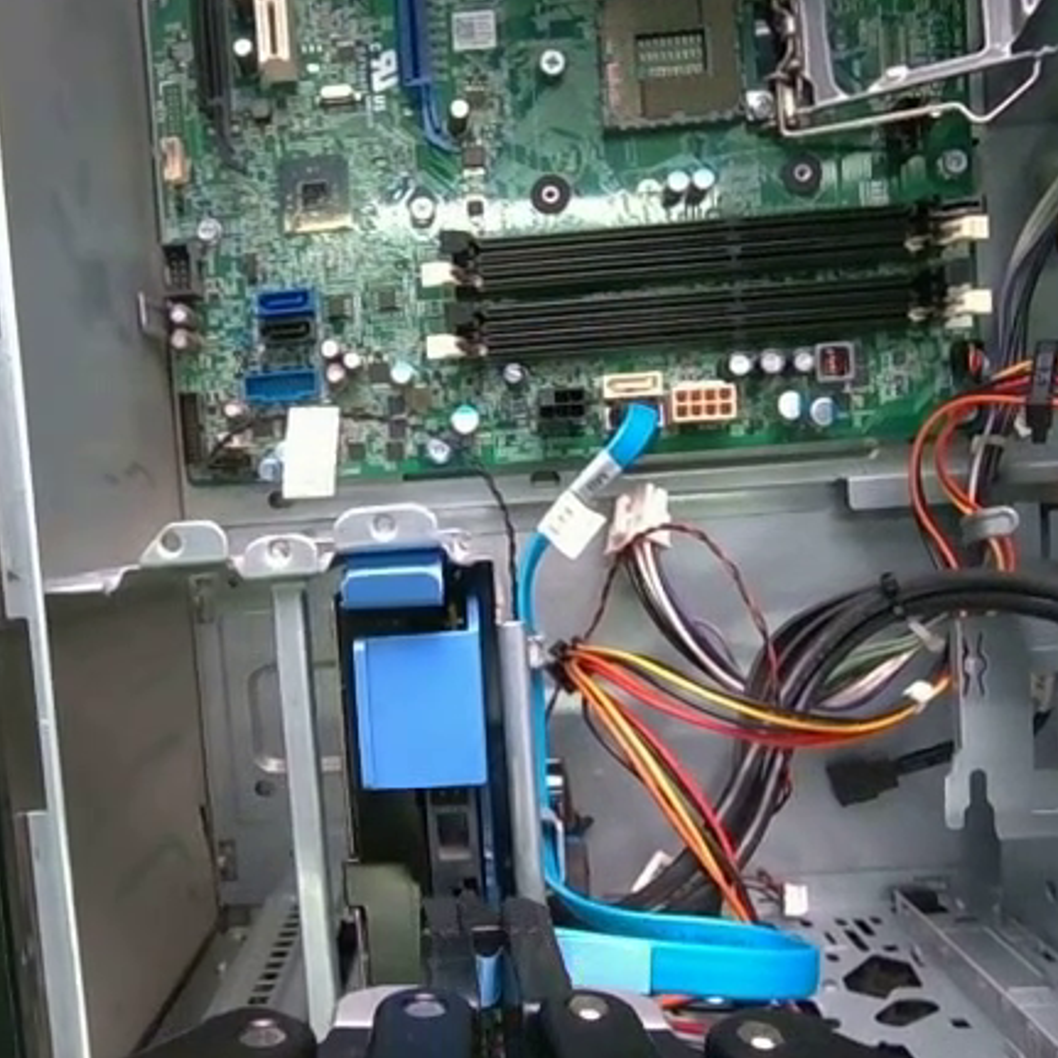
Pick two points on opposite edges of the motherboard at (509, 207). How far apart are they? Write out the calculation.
Physical size ≈ 24.8 cm
Opposite edges: (161, 226), (972, 184)
Size in pixels = √((972 - 161)² + (226 - 184)²) = 812 px
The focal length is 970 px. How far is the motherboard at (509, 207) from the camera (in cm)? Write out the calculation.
Distance from the camera = focal length · physical size / size in pixels = 970 · 24.8 / 812 = 29.6 cm
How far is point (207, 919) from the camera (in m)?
0.297
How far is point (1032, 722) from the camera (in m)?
0.256
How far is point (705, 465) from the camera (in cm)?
30.5
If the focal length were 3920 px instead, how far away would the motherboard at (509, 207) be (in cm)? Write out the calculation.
Distance from the camera = focal length · physical size / size in pixels = 3920 · 24.8 / 812 = 119.7 cm
